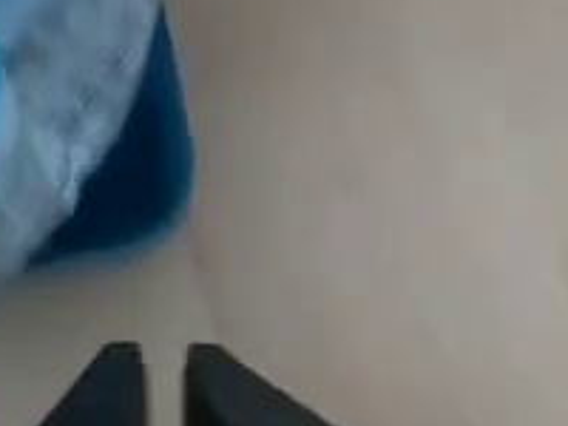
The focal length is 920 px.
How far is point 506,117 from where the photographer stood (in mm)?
267

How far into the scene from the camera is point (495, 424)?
0.835ft

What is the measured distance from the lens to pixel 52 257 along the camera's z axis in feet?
0.846

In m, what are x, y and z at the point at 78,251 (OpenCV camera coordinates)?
(-0.059, 0.011, 0.258)

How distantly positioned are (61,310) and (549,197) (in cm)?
13.5

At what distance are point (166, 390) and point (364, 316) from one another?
0.058 meters

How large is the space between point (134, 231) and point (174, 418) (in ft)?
0.174

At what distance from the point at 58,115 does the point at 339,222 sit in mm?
115

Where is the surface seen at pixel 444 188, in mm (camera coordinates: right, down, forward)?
(41, -6, 264)

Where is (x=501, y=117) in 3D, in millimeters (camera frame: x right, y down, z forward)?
(56, -25, 267)

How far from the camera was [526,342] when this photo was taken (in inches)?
10.15

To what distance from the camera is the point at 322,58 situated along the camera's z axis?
27.0cm

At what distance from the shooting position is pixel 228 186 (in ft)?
0.865

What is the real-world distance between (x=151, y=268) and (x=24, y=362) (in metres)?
0.045

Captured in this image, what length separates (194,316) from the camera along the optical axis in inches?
10.15

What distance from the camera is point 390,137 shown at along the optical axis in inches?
10.47

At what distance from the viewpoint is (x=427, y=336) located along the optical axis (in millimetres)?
258
